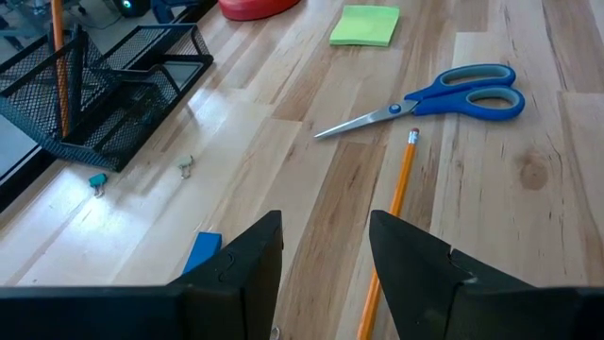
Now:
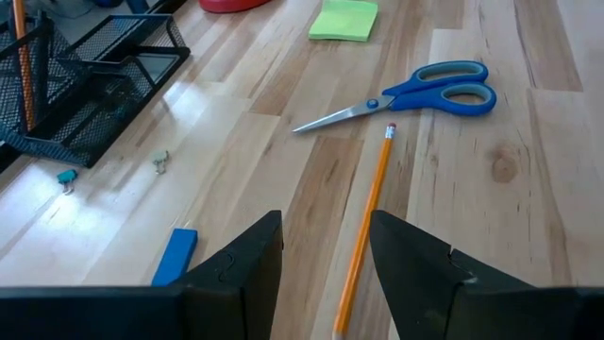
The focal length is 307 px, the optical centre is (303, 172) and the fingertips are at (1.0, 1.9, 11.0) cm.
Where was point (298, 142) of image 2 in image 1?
[320, 147]
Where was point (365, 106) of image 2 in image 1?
[387, 111]
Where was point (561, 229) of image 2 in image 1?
[597, 240]
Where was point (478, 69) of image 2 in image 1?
[504, 72]
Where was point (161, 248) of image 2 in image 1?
[187, 251]
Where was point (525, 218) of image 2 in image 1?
[557, 227]
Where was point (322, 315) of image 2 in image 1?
[345, 322]
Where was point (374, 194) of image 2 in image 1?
[397, 200]
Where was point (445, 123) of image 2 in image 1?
[471, 128]
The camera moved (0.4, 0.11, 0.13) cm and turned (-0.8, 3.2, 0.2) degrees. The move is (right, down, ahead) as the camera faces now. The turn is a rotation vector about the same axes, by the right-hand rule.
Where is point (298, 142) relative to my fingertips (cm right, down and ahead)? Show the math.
Same point in image 1: (320, 147)
Lens distortion: small
Corrected for the turn = (320, 147) rotated by (0.8, -3.2, -0.2) degrees = (303, 143)
Shift in x = 303 - 298 = 5 px, too small to triangulate
Estimated depth ≈ 28.5 cm
Right of the camera = (x - centre x) * depth / focal length = (298 - 303) * 28.5 / 307 = -0.5 cm
Down from the camera = (y - centre y) * depth / focal length = (142 - 172) * 28.5 / 307 = -2.8 cm
From the fingertips = (right, down, depth) - fingertips = (-0.5, -2.8, 28.5) - (1.0, 1.9, 11.0) = (-1.5, -4.7, 17.5) cm
Would the fingertips close on that exact spot? no
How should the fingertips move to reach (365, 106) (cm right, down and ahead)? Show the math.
Same point in image 1: (387, 111)
Lens distortion: small
Corrected for the turn = (387, 111) rotated by (0.8, -3.2, -0.2) degrees = (369, 107)
Shift in x = 369 - 365 = 4 px, too small to triangulate
Estimated depth ≈ 29.1 cm
Right of the camera = (x - centre x) * depth / focal length = (365 - 303) * 29.1 / 307 = 5.9 cm
Down from the camera = (y - centre y) * depth / focal length = (106 - 172) * 29.1 / 307 = -6.3 cm
From the fingertips = (right, down, depth) - fingertips = (5.9, -6.3, 29.1) - (1.0, 1.9, 11.0) = (4.9, -8.2, 18.1) cm
Would the fingertips close on that exact spot? no
